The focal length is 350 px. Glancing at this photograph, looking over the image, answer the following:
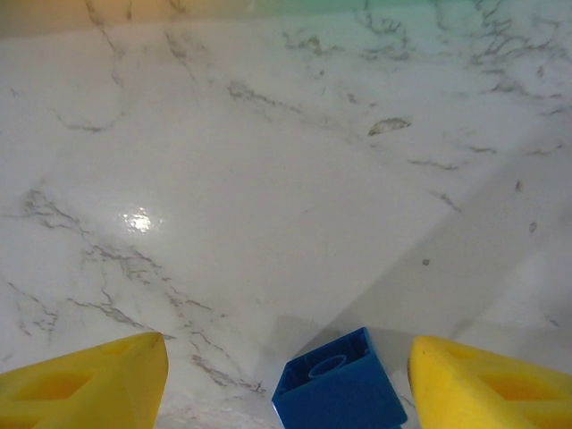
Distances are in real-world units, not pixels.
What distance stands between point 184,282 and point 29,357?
2.84 inches

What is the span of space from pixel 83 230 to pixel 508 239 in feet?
0.52

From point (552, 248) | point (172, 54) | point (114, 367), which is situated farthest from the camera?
point (172, 54)

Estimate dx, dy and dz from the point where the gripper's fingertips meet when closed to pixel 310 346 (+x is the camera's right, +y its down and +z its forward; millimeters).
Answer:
(8, 10, 32)

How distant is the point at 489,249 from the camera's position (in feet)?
0.39

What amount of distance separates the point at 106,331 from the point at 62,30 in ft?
0.42

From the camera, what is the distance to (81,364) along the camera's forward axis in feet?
0.24

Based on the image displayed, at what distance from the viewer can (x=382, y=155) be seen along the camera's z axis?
12.7 centimetres

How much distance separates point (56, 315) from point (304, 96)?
0.429 ft

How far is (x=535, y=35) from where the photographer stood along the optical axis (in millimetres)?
122

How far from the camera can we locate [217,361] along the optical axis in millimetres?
130

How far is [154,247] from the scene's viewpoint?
136 mm

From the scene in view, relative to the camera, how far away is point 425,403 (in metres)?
0.08

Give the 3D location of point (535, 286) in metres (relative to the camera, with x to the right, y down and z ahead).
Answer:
(0.084, 0.023, 0.116)

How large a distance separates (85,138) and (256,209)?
0.08m

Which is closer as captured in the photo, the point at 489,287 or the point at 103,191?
the point at 489,287

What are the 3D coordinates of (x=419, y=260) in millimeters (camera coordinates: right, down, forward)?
(47, 15, 122)

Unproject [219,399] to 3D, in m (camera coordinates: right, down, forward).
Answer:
(-0.024, 0.067, 0.128)

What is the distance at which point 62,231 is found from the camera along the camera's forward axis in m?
0.14

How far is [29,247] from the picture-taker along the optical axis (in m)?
0.14

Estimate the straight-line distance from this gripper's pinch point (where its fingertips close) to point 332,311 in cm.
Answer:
3.6

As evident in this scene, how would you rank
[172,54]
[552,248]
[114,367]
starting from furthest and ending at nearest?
1. [172,54]
2. [552,248]
3. [114,367]

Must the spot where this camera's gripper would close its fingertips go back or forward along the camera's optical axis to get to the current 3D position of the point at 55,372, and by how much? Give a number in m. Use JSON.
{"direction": "back", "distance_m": 0.023}

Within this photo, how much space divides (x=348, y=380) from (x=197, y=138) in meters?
0.10

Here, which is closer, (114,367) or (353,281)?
(114,367)

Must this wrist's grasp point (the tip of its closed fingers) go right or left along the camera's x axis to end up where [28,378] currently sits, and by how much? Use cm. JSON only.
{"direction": "left", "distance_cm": 5.0}

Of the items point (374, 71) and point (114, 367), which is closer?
point (114, 367)
